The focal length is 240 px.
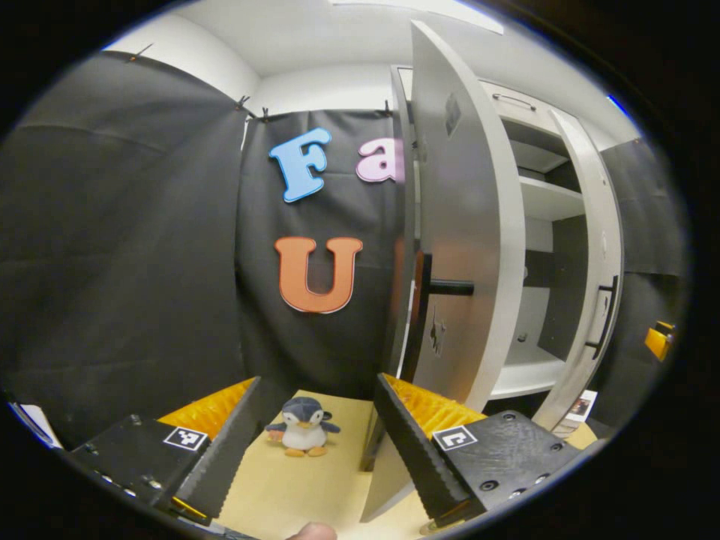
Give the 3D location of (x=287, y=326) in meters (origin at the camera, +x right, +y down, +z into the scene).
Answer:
(-0.282, 0.256, 0.892)

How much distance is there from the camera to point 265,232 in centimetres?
87.2

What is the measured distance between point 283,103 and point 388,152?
24.99 inches

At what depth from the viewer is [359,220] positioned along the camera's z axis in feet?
2.920

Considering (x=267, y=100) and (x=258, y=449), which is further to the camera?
(x=267, y=100)

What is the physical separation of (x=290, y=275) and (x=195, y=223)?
16.34 inches

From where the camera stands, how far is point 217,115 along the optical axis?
0.643m

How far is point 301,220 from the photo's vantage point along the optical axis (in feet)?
2.910

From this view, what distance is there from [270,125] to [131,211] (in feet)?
2.523

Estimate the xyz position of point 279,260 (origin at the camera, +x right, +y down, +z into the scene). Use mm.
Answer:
(-309, -42, 884)

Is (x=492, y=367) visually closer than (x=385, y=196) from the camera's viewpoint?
Yes

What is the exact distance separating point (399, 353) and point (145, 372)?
717mm

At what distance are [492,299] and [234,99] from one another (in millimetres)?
1226

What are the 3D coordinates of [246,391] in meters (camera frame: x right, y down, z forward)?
(-0.061, 0.078, 0.107)

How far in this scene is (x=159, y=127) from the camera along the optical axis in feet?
1.375

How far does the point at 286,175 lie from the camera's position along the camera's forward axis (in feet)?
2.863

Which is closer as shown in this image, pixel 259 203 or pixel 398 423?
pixel 398 423

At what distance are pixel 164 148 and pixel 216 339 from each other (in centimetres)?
78.8

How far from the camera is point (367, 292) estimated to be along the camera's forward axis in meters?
0.894

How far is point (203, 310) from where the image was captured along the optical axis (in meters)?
0.682

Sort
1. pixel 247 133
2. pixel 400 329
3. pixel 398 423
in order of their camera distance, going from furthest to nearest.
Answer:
pixel 247 133
pixel 400 329
pixel 398 423

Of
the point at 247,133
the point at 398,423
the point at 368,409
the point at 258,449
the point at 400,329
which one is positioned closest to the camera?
the point at 398,423

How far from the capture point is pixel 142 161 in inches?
16.07
